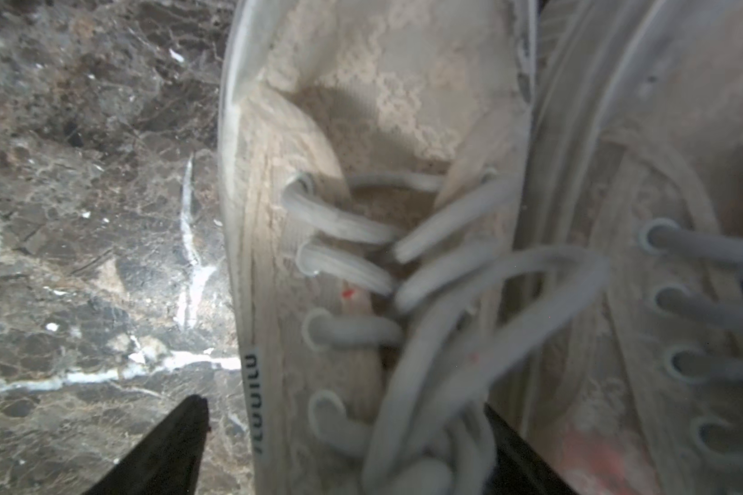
<question>Which side of the image would the grey shoelace @ [676, 301] move toward on its way to the shoe @ [378, 85], the left or the right?</question>
<answer>left</answer>
<question>Quick one: in the image, is the shoe @ [378, 85] down or up from the grey shoelace @ [676, 301]?</question>
<answer>up</answer>
